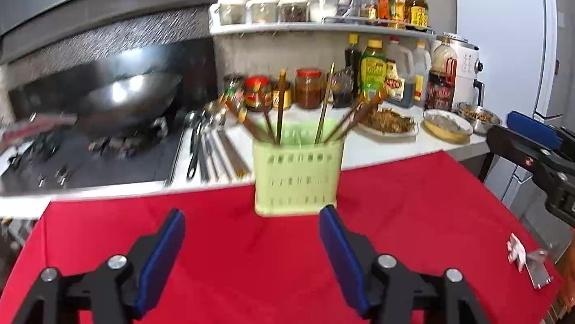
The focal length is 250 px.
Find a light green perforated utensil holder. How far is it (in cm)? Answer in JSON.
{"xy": [298, 175], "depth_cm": 37.0}
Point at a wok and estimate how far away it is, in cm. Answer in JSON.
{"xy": [149, 99], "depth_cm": 50.7}
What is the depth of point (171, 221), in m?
0.102
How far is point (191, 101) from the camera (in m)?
0.834
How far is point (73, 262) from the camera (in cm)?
31.0
